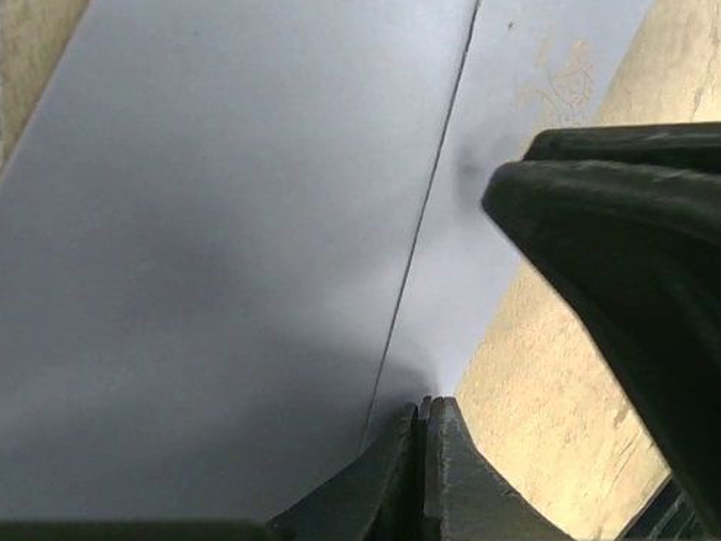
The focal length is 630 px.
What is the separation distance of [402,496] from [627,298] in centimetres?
4.7

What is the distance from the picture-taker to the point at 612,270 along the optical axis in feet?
0.311

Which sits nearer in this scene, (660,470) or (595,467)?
(595,467)

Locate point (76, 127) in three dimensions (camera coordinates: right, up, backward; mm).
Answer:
(-34, 17, -83)

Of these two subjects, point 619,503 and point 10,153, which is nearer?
point 10,153

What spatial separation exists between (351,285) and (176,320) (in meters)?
0.035

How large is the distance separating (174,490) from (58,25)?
0.237 feet

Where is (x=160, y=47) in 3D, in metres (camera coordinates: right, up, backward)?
(-0.025, 0.028, -0.086)

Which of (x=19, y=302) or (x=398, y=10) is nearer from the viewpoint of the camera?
(x=19, y=302)

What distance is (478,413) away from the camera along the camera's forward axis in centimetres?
17.2

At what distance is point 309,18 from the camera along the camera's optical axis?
0.322 ft

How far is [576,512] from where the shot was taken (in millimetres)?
259

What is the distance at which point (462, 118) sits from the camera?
129mm

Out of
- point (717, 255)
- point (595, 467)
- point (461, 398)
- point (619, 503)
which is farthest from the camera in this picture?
point (619, 503)

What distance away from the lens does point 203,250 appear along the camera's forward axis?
9.9 cm

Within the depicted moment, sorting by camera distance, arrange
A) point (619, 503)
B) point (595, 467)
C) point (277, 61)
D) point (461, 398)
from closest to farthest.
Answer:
1. point (277, 61)
2. point (461, 398)
3. point (595, 467)
4. point (619, 503)

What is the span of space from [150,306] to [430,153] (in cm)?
6.0

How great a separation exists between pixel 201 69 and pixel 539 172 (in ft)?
0.179

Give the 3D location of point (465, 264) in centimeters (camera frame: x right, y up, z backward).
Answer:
(2.5, 0.1, -14.5)

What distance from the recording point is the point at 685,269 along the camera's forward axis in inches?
3.21

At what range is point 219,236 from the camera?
0.330 feet

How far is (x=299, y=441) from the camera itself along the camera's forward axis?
0.416 ft

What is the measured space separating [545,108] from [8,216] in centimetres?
11.2
